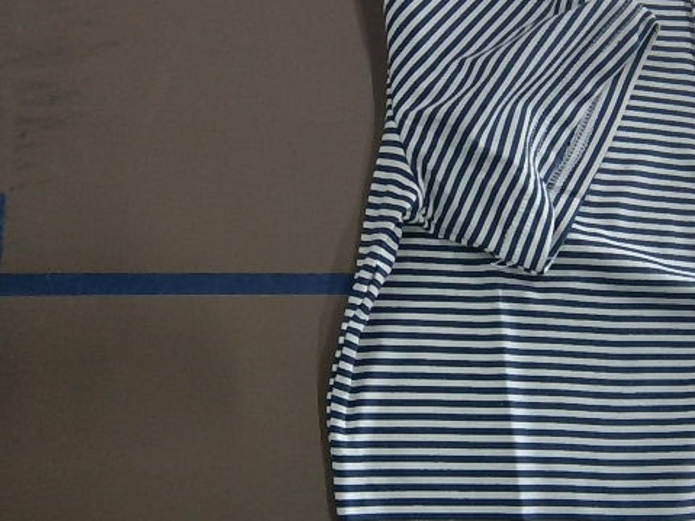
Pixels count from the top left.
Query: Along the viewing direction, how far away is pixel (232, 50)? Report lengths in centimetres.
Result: approx. 34.2 cm
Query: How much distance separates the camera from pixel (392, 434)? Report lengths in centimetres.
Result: approx. 29.9 cm
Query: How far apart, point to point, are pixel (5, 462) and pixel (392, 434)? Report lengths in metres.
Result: approx. 0.163 m
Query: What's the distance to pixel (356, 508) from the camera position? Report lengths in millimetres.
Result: approx. 288 mm
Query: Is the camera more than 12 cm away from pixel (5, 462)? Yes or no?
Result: yes
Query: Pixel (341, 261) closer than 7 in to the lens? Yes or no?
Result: no
